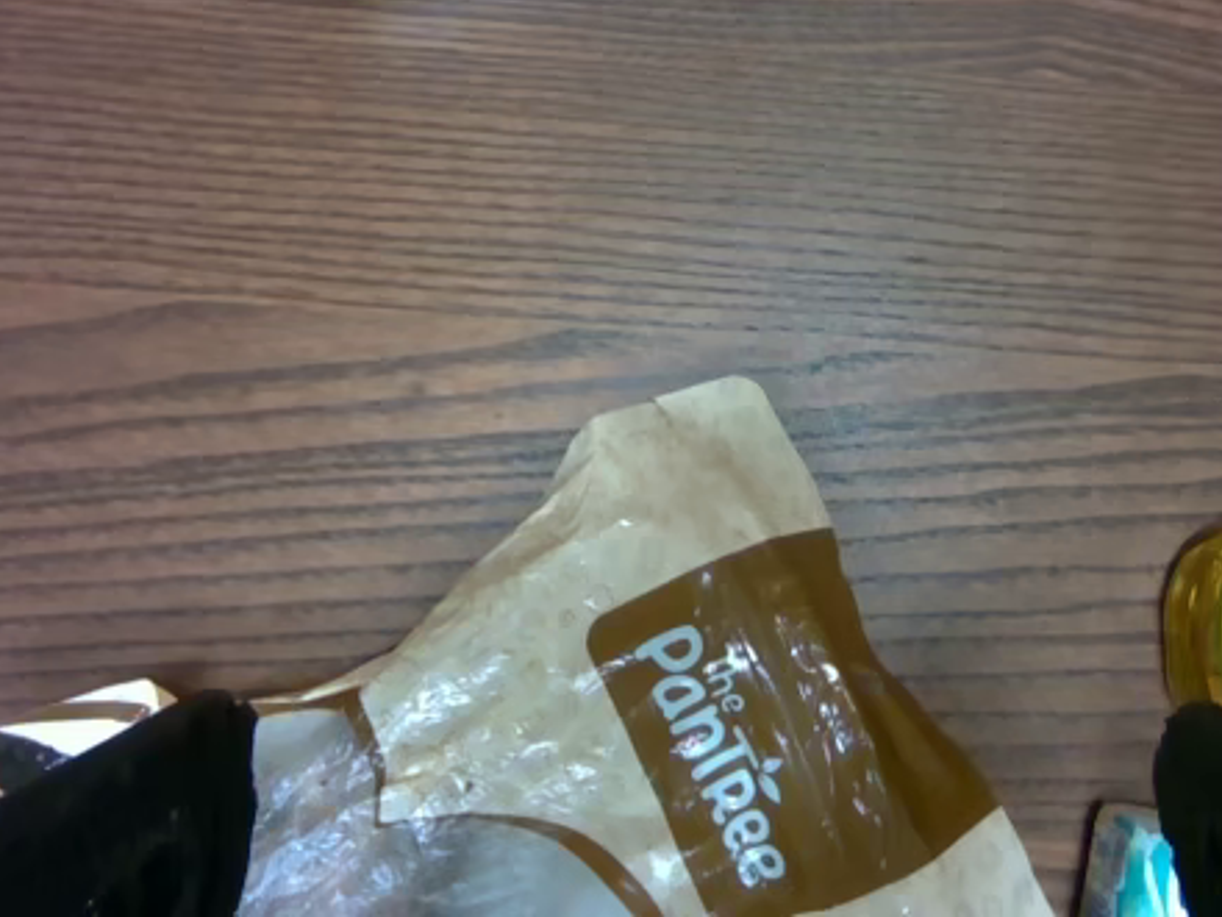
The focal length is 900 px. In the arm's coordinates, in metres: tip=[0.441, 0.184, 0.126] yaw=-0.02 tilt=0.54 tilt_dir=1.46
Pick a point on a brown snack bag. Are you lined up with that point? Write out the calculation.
Brown snack bag: pixel (634, 740)
Where the gripper would land: (703, 632)
Offset right in the picture ≈ -0.013 m
Offset up in the picture ≈ -0.021 m
Picture right, in the arm's axes = (cos(yaw), sin(yaw)) = (cos(-0.02), sin(-0.02)) = (1.000, -0.020)
Picture up, in the arm's axes = (-sin(yaw), cos(yaw)) = (0.020, 1.000)
Move = offset right × picture right + offset up × picture up = -0.013 × (1.000, -0.020) + (-0.021) × (0.020, 1.000) = (-0.013, -0.021) m
Goal = tip + move = (0.441, 0.184) + (-0.013, -0.021) = (0.428, 0.163) m
Length of the move = √((-0.013)² + (-0.021)²) = 0.025 m
Lined up (within 0.02 m)? 0.025 ≥ 0.02, so no
